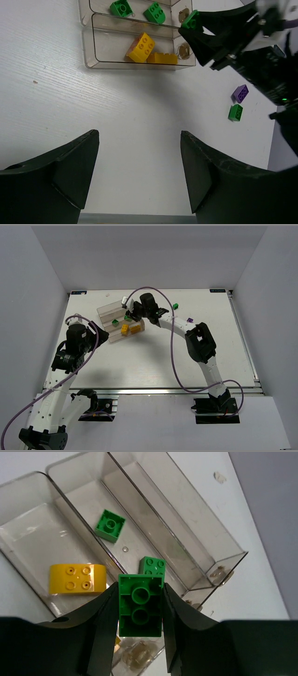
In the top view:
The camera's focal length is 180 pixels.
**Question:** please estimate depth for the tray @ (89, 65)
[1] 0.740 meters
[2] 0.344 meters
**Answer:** [2]

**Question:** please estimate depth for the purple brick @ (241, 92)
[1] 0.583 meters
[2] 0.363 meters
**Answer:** [1]

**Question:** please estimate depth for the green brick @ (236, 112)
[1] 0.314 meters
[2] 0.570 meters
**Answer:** [2]

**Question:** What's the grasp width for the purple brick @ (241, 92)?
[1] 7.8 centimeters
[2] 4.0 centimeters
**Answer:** [2]

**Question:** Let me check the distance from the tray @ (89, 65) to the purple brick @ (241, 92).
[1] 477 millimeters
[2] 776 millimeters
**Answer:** [1]

